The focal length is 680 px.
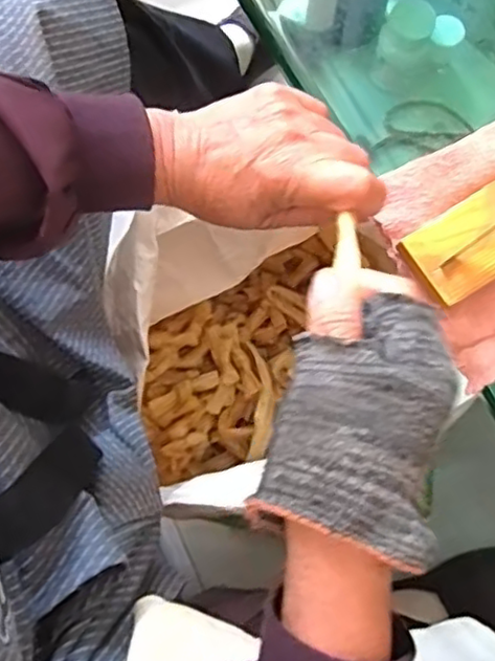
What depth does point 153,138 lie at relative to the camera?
0.358 metres

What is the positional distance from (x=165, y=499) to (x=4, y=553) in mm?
227

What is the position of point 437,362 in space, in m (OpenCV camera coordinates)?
(0.073, 0.010, 0.264)

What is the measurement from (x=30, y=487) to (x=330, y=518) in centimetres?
17.4

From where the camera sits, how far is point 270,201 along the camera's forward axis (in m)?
0.346

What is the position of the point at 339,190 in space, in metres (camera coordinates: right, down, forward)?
(0.045, -0.070, 0.318)

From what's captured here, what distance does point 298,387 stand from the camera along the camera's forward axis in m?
0.266

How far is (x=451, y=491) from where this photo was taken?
2.762 ft

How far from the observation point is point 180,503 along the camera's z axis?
22.11 inches

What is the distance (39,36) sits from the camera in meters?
0.437

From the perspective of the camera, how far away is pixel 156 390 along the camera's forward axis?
0.725m

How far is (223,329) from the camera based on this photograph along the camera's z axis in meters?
0.717

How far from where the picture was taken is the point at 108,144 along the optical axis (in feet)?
1.111

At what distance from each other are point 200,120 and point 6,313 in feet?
0.687

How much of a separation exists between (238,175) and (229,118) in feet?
0.121

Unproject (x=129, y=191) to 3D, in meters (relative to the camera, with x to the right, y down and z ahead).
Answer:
(-0.063, -0.078, 0.357)
